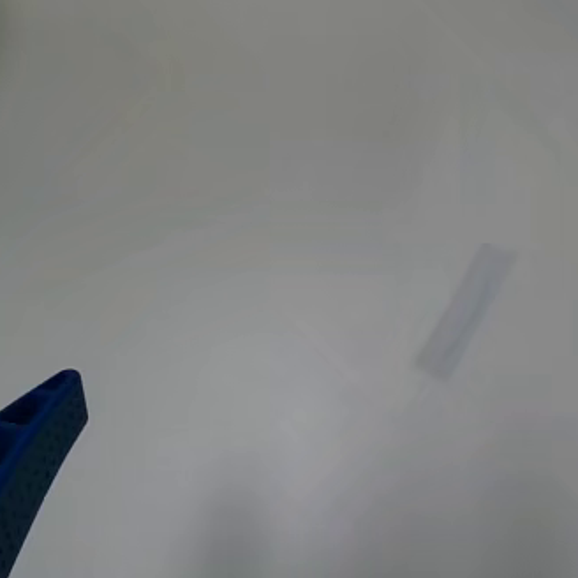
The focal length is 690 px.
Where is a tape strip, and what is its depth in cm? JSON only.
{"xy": [466, 305], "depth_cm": 37.4}
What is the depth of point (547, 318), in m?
0.373
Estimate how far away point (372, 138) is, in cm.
41.7
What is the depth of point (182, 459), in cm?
33.3
